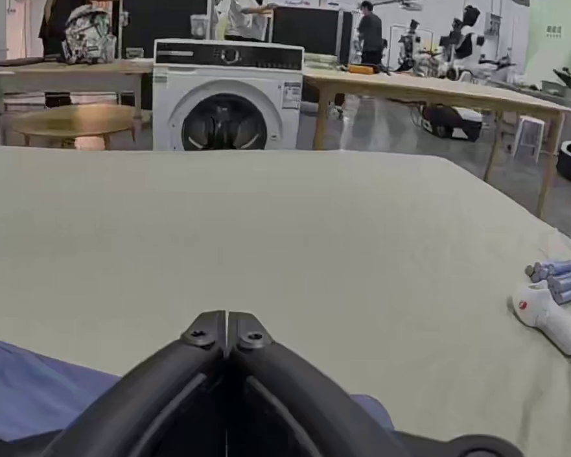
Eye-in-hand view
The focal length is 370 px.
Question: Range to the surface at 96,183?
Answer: About 68.3 centimeters.

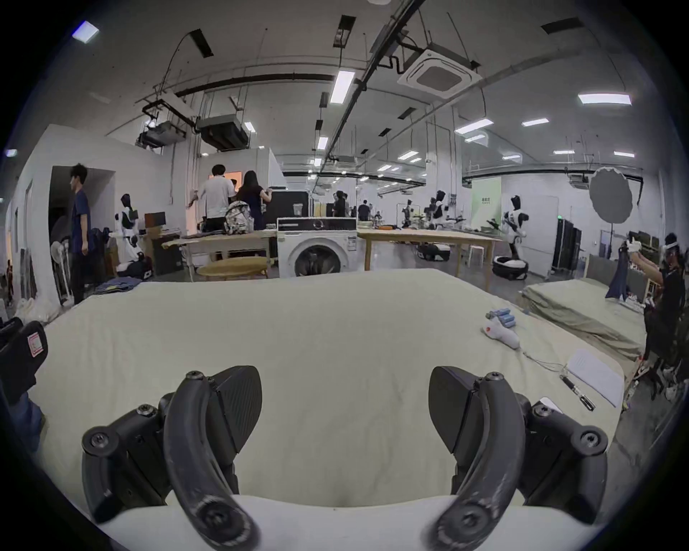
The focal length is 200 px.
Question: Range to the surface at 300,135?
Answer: About 720.8 centimeters.

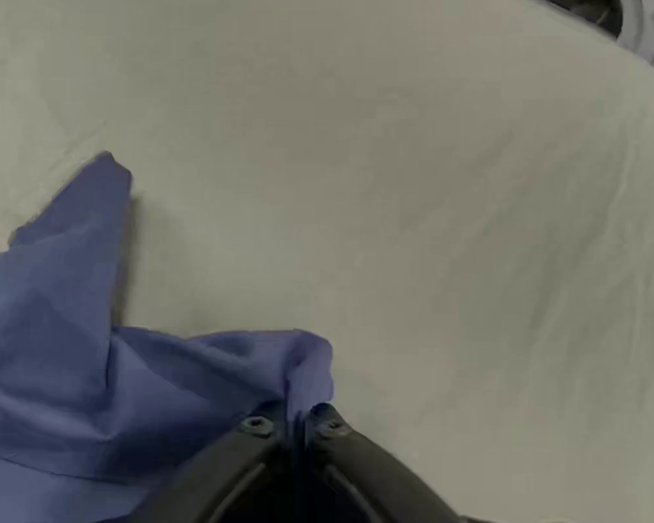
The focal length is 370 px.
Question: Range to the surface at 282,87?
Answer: About 21.9 centimeters.

